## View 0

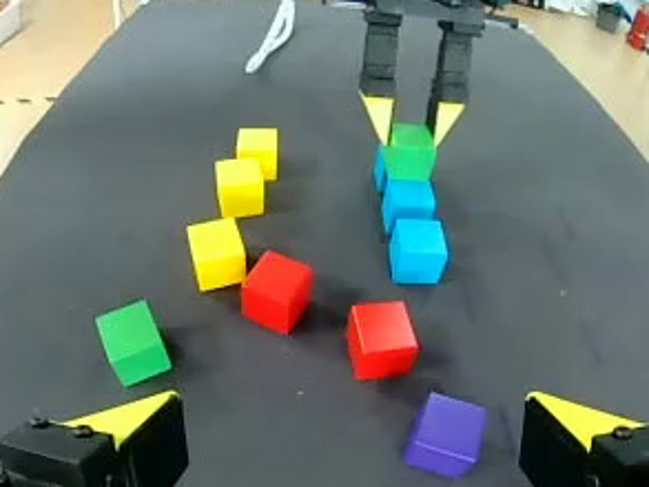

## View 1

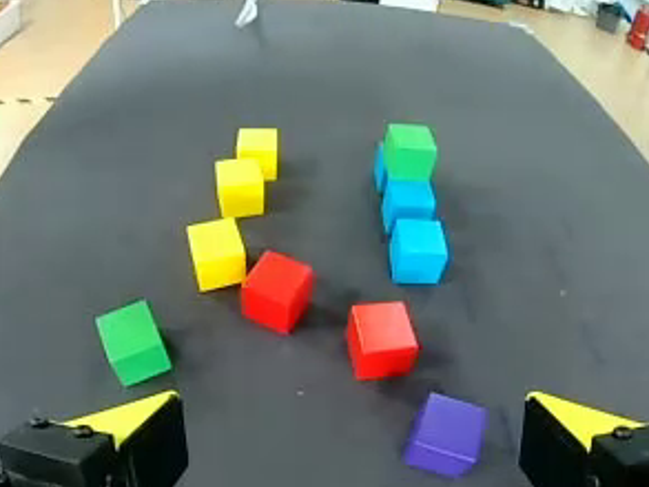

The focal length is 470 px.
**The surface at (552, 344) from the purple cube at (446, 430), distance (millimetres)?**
118 mm.

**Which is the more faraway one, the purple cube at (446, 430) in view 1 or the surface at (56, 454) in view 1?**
The purple cube at (446, 430) in view 1.

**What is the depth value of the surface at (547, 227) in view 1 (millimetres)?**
351 mm.

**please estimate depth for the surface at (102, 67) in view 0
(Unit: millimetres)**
499 mm.

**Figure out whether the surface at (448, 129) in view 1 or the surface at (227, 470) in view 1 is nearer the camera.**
The surface at (227, 470) in view 1.

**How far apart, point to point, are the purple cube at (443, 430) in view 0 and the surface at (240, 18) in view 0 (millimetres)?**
623 mm.

